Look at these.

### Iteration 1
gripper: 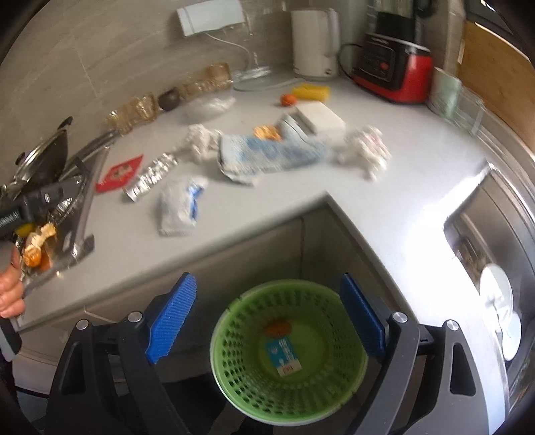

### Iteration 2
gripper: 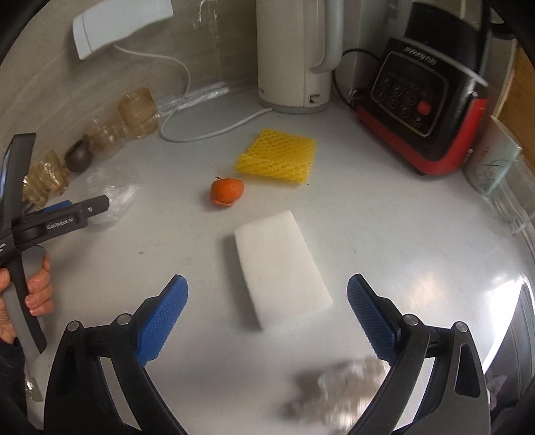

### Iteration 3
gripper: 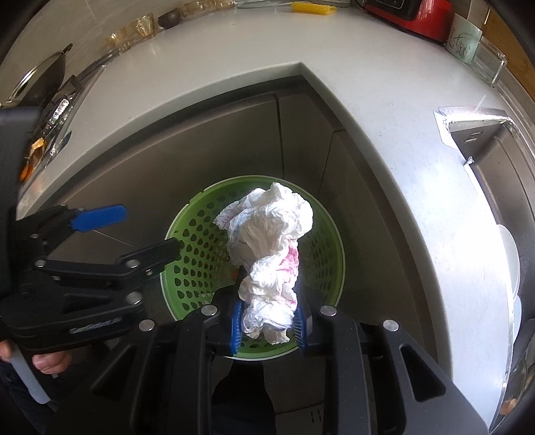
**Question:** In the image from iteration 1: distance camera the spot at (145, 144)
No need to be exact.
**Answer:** It's about 424 millimeters away.

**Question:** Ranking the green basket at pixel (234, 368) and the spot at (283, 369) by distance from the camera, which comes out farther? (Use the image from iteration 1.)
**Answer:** The spot at (283, 369) is the farther one.


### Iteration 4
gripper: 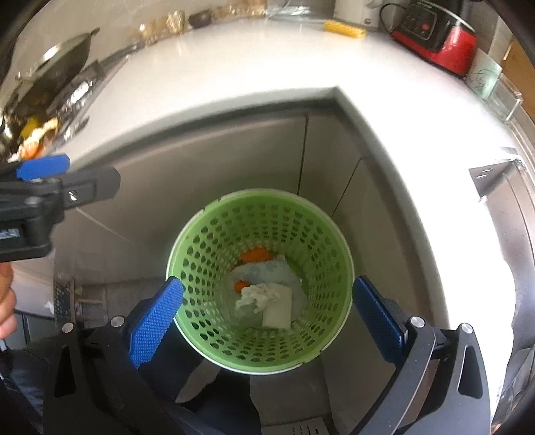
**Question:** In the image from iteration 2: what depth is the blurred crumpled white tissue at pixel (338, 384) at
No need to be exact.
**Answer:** 105 millimeters or so.

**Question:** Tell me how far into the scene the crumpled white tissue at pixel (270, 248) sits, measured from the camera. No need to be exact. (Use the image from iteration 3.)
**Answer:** Roughly 90 millimeters.

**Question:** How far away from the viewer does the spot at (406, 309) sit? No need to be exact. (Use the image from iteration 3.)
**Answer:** Approximately 151 millimeters.

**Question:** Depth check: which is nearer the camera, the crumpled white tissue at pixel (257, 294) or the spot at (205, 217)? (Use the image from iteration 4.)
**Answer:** The spot at (205, 217) is the nearer one.

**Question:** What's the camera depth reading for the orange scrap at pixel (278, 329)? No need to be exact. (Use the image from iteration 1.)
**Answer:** Somewhere near 499 millimeters.

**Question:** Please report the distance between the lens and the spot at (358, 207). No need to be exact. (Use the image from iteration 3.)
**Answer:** Maybe 212 millimeters.

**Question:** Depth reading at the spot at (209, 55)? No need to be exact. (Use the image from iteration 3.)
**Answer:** Its depth is about 209 millimeters.

